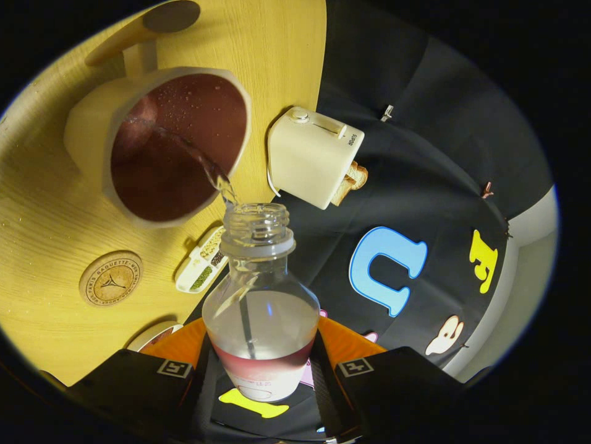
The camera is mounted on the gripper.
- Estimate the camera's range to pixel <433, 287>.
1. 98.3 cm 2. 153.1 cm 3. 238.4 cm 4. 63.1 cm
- 4. 63.1 cm
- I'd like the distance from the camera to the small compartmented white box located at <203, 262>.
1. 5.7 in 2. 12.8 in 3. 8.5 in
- 2. 12.8 in
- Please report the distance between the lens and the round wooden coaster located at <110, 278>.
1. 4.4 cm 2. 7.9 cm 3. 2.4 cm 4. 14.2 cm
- 4. 14.2 cm
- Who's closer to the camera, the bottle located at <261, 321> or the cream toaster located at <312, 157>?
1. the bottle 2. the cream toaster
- 1. the bottle
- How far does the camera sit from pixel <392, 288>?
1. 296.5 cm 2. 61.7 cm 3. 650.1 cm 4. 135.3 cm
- 2. 61.7 cm
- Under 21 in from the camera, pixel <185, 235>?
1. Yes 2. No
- 1. Yes
